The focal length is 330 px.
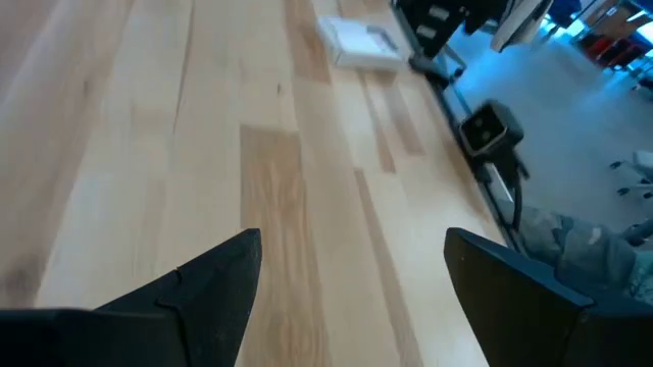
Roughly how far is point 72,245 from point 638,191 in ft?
11.933

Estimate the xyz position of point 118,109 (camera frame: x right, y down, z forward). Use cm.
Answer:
(-13.4, -4.9, 20.9)

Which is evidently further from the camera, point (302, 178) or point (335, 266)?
point (302, 178)

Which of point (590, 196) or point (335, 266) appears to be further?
point (590, 196)

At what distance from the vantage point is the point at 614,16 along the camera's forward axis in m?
3.675

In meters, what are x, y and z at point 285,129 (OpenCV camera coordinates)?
(-0.034, -0.045, 0.260)

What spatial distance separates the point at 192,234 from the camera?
18.3cm

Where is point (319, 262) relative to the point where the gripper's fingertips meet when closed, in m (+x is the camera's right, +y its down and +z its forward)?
(-0.016, 0.028, 0.096)

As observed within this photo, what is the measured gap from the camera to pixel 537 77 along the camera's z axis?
3.227m

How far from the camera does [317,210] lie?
22.8 centimetres

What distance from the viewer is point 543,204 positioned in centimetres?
197.4

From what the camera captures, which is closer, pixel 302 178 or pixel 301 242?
pixel 301 242

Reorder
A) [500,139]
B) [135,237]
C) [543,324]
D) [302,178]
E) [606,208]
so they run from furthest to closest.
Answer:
[606,208] > [500,139] > [302,178] > [135,237] > [543,324]

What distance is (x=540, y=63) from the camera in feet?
11.567

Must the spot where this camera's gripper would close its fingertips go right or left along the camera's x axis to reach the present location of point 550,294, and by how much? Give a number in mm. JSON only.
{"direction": "right", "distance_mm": 33}

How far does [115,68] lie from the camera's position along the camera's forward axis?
0.226 metres

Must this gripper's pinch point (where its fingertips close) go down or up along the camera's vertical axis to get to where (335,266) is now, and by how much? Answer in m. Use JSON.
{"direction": "down", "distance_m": 0.031}

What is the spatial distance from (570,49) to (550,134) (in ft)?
8.135

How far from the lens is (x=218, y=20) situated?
1.003 ft

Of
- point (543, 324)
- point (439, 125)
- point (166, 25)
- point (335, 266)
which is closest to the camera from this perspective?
point (543, 324)

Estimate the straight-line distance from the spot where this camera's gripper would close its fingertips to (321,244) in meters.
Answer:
0.107

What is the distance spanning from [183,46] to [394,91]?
215mm

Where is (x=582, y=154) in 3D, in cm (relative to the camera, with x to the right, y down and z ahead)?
(203.3, -25.8, 262.0)

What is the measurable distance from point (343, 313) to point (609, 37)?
513.0 centimetres

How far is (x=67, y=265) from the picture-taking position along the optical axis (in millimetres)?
151

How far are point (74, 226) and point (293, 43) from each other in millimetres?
258

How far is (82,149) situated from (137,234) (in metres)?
0.062
